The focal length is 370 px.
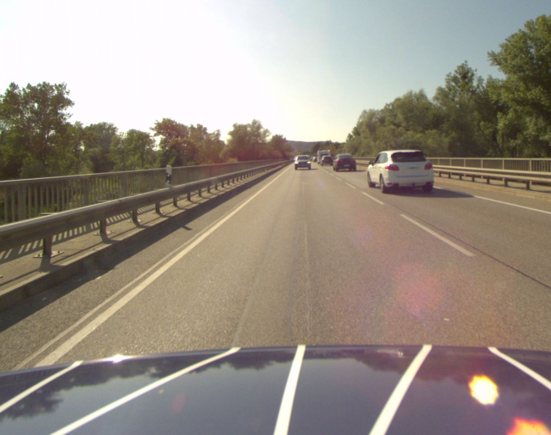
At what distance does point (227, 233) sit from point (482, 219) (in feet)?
19.9

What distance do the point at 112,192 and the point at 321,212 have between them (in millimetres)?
5703

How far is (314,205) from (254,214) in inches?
95.9

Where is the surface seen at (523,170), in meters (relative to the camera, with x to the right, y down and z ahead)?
(9.60, -1.78, 13.57)

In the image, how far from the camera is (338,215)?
10.4 metres

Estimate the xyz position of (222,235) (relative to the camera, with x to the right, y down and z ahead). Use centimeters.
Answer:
(-111, 34, 834)

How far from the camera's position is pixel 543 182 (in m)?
10.4

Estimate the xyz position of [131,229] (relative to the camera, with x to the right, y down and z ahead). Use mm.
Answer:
(-3090, 209, 8469)

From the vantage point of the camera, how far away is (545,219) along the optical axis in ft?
27.2

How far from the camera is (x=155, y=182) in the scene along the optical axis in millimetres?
12600

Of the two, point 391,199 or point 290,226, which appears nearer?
point 290,226

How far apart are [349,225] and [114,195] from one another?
6.07 m

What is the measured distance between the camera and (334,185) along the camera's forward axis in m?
20.6

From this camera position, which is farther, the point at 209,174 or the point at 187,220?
the point at 209,174

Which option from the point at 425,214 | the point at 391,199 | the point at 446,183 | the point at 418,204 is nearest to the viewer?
the point at 425,214

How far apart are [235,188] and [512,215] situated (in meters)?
12.2

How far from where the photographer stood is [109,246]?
23.1 ft

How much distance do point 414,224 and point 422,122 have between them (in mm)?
56810

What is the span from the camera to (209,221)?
33.5 ft

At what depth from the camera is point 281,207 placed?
40.3 ft

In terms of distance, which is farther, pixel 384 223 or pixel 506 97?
pixel 506 97

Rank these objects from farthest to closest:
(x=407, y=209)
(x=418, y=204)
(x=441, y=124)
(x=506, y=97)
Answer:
(x=506, y=97) → (x=441, y=124) → (x=418, y=204) → (x=407, y=209)

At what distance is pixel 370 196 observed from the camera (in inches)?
567
